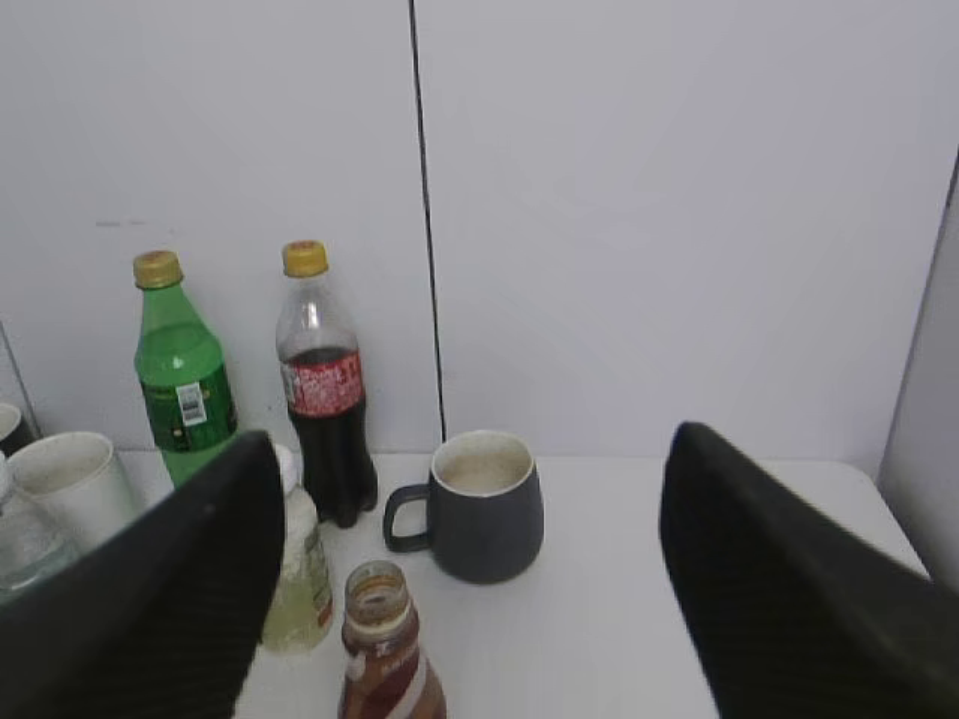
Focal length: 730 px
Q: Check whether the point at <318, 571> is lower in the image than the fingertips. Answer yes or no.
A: Yes.
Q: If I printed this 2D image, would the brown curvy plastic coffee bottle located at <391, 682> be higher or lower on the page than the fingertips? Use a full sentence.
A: In the 2D image, the brown curvy plastic coffee bottle located at <391, 682> appears lower than the fingertips.
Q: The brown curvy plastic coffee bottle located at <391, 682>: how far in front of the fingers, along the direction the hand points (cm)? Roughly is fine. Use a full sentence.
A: The remaining forward travel before the fingers are even with the brown curvy plastic coffee bottle located at <391, 682> is 15 centimeters.
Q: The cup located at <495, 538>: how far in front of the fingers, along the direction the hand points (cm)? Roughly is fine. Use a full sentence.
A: The remaining forward travel before the fingers are even with the cup located at <495, 538> is 31 centimeters.
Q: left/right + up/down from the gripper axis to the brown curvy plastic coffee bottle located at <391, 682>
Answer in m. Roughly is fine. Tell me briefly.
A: It's 0.04 meters left and 0.22 meters down.
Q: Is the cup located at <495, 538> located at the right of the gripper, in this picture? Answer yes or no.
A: Yes
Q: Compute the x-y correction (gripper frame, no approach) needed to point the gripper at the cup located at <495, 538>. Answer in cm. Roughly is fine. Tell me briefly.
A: You'd move 2 centimeters right and 27 centimeters down.
